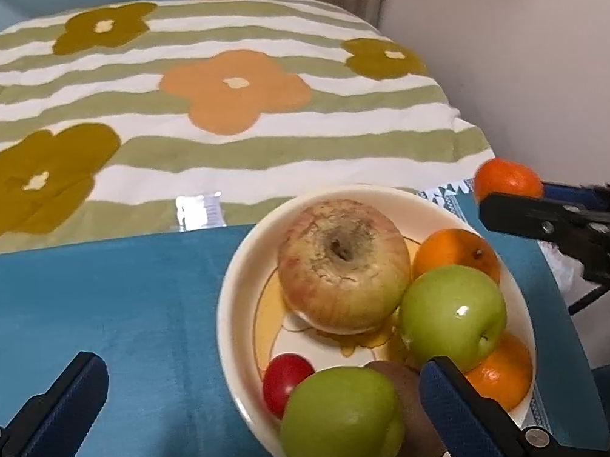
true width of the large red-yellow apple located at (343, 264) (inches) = 2.7
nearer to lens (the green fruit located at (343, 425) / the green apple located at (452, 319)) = green fruit
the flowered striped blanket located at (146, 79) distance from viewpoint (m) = 0.657
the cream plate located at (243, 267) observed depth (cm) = 20.4
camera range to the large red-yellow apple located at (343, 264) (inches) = 6.9
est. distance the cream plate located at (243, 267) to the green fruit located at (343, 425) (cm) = 10.5
